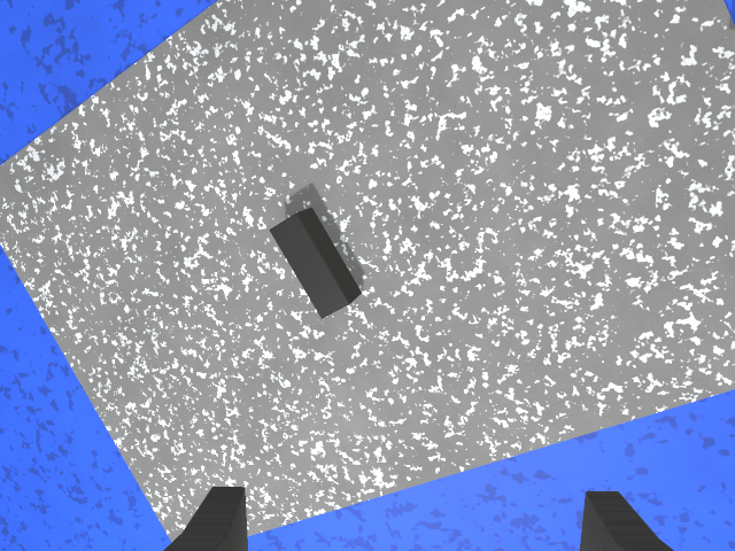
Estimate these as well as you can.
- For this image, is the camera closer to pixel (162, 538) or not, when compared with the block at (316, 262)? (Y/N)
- N.
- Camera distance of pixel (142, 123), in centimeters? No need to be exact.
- 39 centimeters.
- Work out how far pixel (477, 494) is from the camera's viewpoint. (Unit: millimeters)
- 388 millimeters.
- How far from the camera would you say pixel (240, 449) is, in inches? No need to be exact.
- 17 inches.
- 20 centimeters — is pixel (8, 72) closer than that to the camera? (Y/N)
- N.
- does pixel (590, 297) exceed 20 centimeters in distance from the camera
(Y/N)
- Y.
